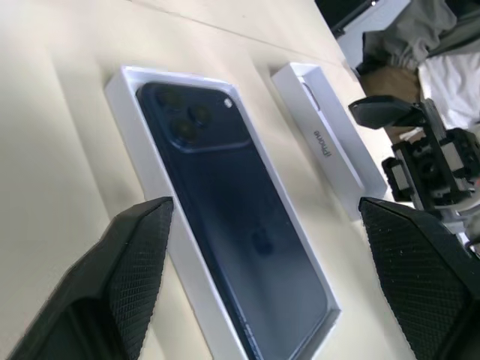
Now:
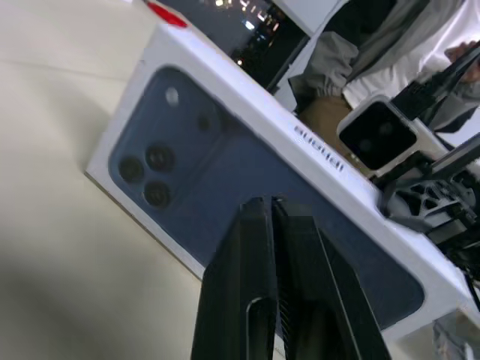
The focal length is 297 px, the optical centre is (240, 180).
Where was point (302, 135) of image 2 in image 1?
moved
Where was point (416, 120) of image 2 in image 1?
out of view
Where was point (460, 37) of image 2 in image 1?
out of view
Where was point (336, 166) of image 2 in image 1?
moved
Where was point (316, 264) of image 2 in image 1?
on the gripper
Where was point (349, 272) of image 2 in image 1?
on the gripper
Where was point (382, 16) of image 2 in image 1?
out of view
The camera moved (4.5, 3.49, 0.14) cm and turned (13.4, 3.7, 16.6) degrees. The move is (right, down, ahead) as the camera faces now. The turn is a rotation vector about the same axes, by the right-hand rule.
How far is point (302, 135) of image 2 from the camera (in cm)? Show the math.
In image 1: it moved, so can't triangulate
Depth by eye ≈ 14.9 cm
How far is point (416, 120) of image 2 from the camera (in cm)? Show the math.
In image 1: out of view, so can't triangulate
Depth by eye ≈ 20.7 cm
